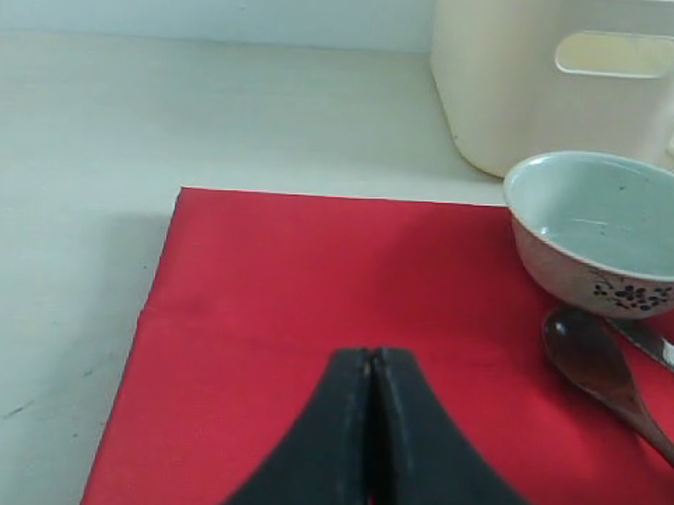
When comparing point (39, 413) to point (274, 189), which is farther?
point (274, 189)

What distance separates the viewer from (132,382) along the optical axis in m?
0.318

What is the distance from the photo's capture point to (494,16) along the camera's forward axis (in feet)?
1.414

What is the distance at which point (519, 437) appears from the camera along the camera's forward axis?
1.005 feet

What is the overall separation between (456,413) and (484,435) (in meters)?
0.016

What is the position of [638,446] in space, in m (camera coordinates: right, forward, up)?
(0.134, 0.308, -0.086)

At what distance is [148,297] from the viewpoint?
36.4cm

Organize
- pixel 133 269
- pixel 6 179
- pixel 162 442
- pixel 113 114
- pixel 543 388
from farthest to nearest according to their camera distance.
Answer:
pixel 113 114, pixel 6 179, pixel 133 269, pixel 543 388, pixel 162 442

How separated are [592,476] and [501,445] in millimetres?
39

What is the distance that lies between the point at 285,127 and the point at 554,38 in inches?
8.73

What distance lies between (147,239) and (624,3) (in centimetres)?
31.2

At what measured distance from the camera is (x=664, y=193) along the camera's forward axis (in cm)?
39.0

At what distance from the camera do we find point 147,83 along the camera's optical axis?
585 millimetres

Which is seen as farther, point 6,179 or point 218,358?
point 6,179

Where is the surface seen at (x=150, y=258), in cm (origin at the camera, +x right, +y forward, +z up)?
(-10.9, 41.1, -0.3)

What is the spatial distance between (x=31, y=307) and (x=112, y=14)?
37.1 cm

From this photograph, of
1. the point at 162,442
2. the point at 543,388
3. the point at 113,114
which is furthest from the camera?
the point at 113,114

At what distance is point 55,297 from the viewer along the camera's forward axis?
38.1cm

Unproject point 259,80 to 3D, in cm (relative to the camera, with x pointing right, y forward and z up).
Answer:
(-6.9, 60.5, 15.2)

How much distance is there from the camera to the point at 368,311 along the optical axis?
1.189ft

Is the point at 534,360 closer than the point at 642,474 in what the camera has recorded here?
No

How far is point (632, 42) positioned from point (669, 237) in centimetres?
22.6

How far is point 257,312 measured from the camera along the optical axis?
0.357 meters
